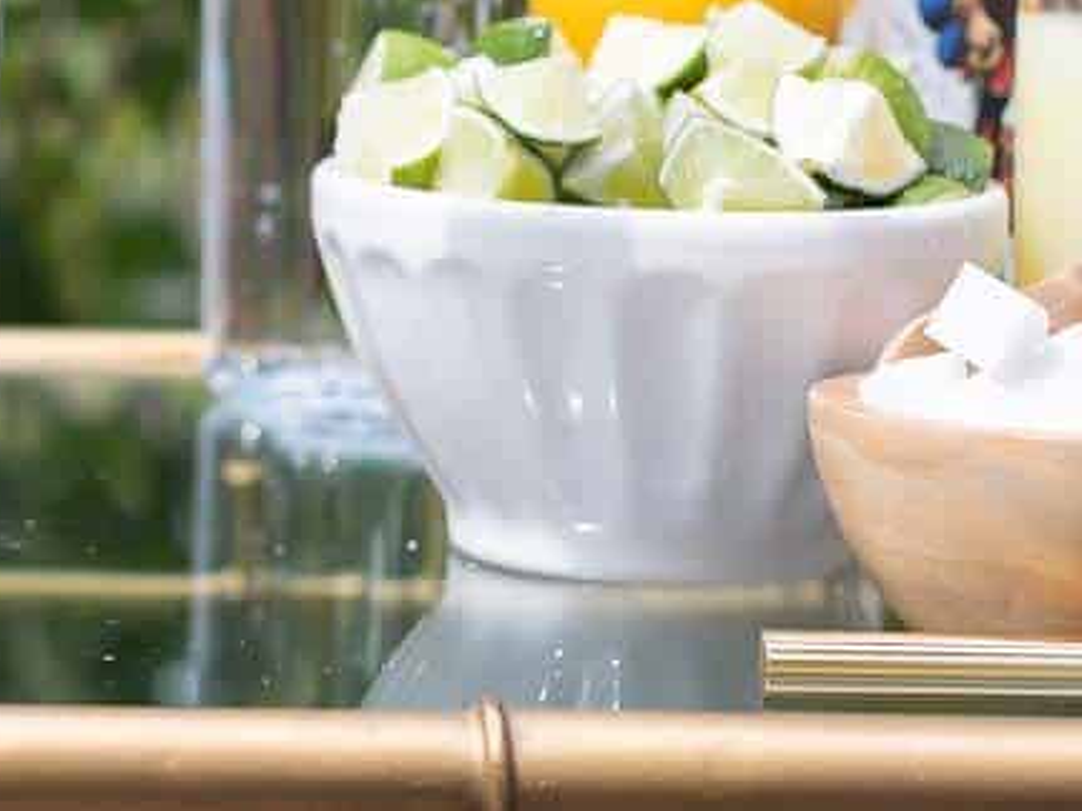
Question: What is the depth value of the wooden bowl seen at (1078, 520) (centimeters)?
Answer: about 91.8cm

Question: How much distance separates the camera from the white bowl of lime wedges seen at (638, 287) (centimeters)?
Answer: about 99.3cm

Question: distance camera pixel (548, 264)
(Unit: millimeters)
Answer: about 995mm

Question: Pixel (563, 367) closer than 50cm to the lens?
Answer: no

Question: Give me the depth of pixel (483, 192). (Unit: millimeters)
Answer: about 1009mm

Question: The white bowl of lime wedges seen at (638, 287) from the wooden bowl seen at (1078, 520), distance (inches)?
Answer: about 4.3in

